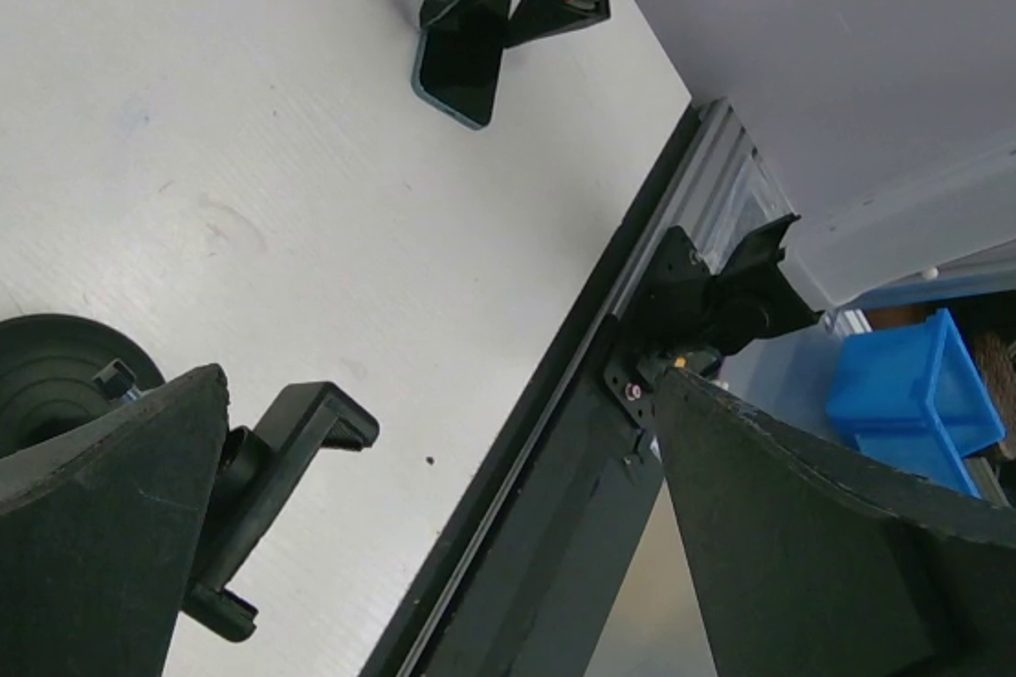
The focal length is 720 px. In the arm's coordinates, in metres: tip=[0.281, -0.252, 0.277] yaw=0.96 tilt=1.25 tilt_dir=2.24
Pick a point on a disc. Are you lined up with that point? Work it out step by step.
Disc: at (11, 388)
Spot straight below the gripper: (89, 439)
Gap right in the picture ≈ -0.038 m
Gap up in the picture ≈ 0.019 m
Picture right, in the arm's axes = (cos(yaw), sin(yaw)) = (cos(0.96), sin(0.96)) = (0.574, 0.819)
Picture up, in the arm's axes = (-sin(yaw), cos(yaw)) = (-0.819, 0.574)
Move = gap right * picture right + gap up * picture up = -0.038 * (0.574, 0.819) + 0.019 * (-0.819, 0.574) = (-0.037, -0.020) m
Goal = tip + move = (0.281, -0.252) + (-0.037, -0.020) = (0.244, -0.272) m
Length of the move = sqrt((-0.037)^2 + (-0.020)^2) = 0.042 m
Lined up (within 0.02 m)? 0.042 >= 0.02, so no
